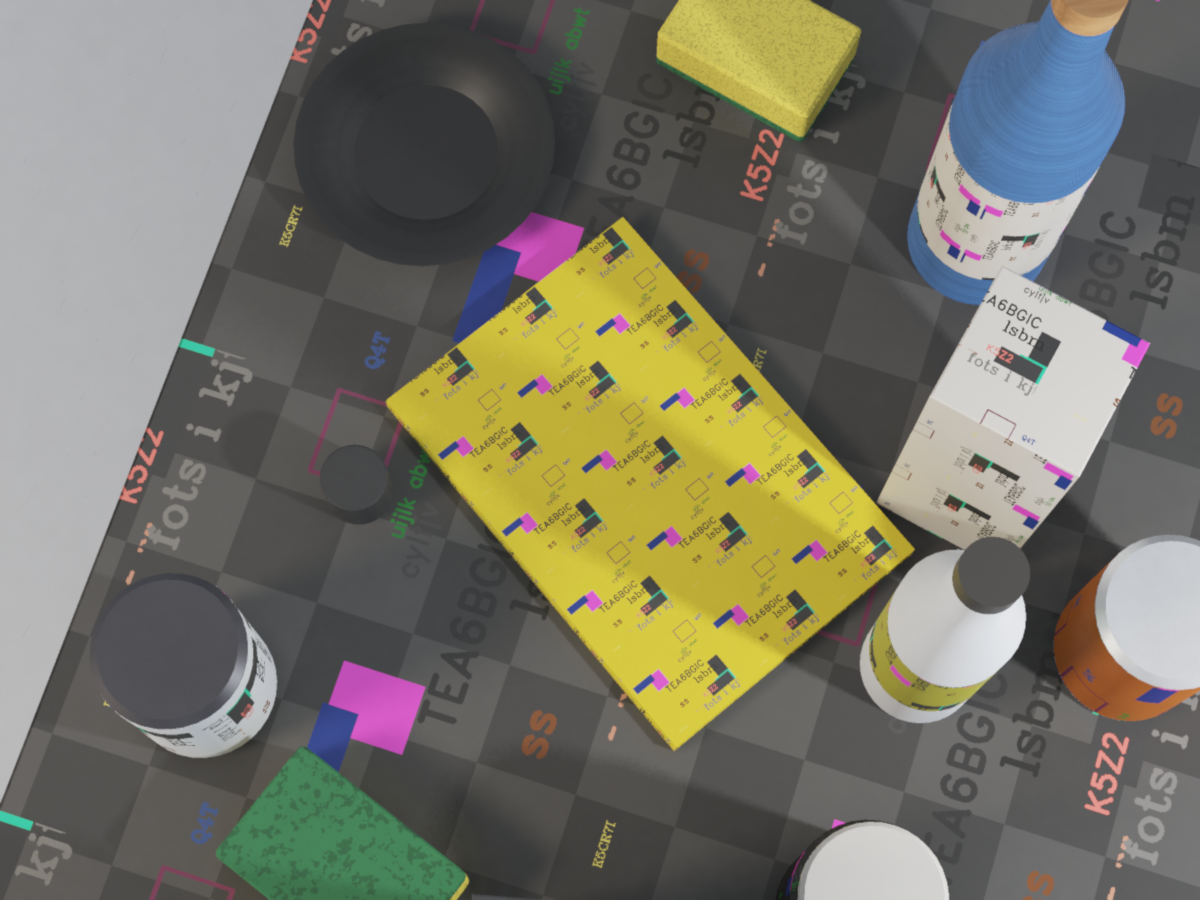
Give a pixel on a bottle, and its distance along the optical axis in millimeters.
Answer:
[946,630], 1011 millimeters

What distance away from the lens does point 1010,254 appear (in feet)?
3.787

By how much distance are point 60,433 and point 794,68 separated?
97.4cm

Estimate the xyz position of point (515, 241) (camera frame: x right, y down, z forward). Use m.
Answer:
(-0.046, -0.112, 1.239)

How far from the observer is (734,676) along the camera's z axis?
1169 millimetres

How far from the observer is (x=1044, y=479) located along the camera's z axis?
102.9 centimetres

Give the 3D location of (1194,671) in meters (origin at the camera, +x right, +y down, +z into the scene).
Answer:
(0.277, 0.103, 1.069)

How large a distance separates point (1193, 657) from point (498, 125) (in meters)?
0.466

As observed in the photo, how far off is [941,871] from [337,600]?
34.6 cm

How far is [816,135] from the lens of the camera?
4.120 feet

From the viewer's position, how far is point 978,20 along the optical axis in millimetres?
1274

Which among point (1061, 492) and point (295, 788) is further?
point (295, 788)

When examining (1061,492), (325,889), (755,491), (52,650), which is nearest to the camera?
(1061,492)

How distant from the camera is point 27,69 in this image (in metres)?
2.080

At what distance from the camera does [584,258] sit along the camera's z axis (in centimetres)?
122.7

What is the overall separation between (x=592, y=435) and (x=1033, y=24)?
0.320 metres

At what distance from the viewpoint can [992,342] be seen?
1017mm

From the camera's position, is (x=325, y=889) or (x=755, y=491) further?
(x=755, y=491)
